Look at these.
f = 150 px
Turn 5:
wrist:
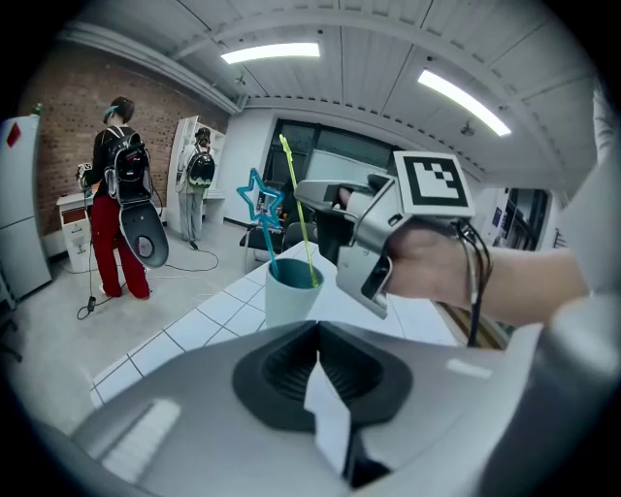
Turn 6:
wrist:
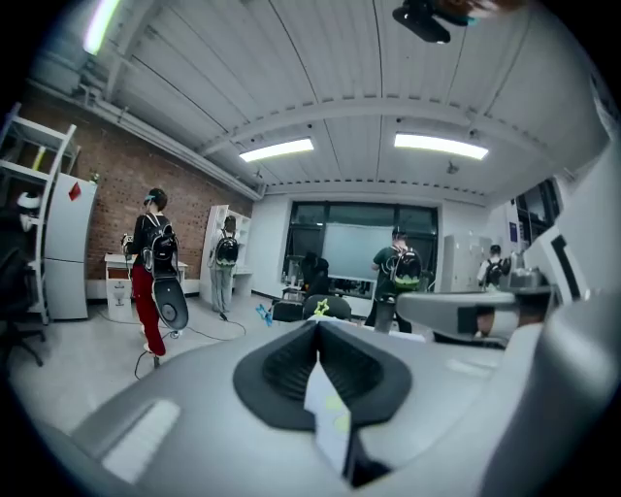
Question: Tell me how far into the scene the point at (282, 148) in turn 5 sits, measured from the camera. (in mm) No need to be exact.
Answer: Looks like 2841 millimeters.

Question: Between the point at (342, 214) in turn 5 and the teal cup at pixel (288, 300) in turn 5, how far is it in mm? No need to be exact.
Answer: 117 millimeters or so.

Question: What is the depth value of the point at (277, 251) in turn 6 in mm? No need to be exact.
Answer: 3421 millimeters, roughly.

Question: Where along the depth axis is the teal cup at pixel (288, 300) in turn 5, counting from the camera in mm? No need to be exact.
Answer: About 169 millimeters.

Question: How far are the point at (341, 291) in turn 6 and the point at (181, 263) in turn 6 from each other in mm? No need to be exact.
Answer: Around 3266 millimeters.

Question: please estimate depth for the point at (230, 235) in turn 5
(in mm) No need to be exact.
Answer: Maybe 2492 millimeters.

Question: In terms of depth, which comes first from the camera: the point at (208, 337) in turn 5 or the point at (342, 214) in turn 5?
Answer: Closer: the point at (342, 214) in turn 5

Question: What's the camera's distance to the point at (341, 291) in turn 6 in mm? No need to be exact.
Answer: 3341 millimeters from the camera.

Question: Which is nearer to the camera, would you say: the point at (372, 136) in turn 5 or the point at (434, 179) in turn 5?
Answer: It's the point at (434, 179) in turn 5.

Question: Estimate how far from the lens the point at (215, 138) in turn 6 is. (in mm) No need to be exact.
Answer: I'd estimate 1881 millimeters.

